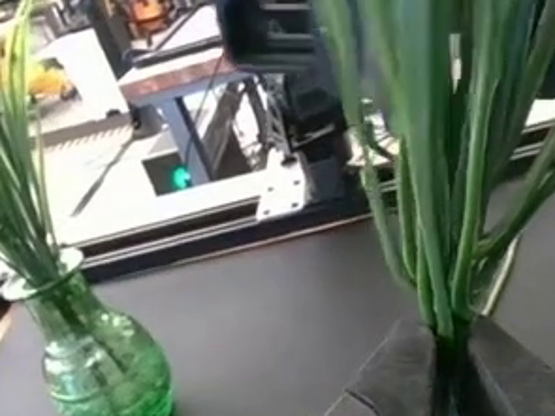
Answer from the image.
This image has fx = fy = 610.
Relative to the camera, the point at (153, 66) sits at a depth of 1.73 metres.
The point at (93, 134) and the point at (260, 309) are 4.29 metres apart.
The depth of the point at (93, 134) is 4.58 metres.
